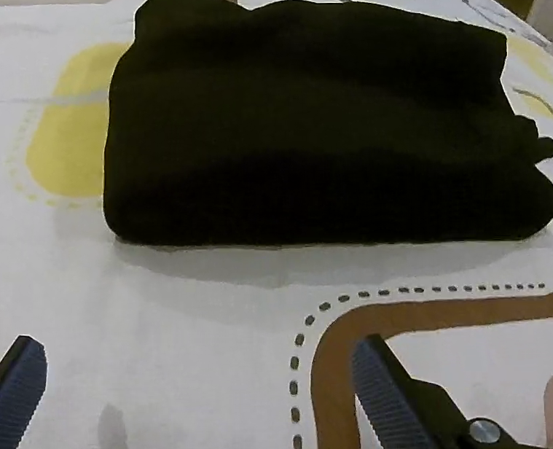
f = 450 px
How much farther than the spot at (439, 331) is the spot at (22, 87) from the camera? About 0.064 m.
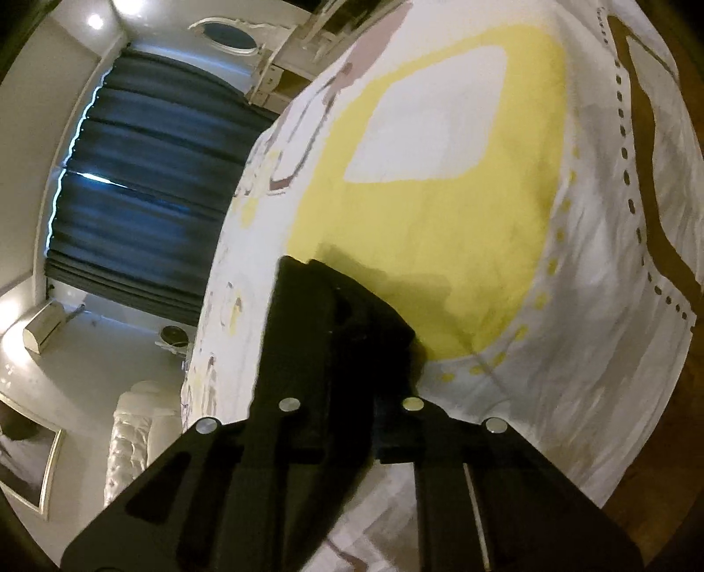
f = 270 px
How much farther than the spot at (286, 406) is the spot at (224, 107) from the camera? About 2.223 m.
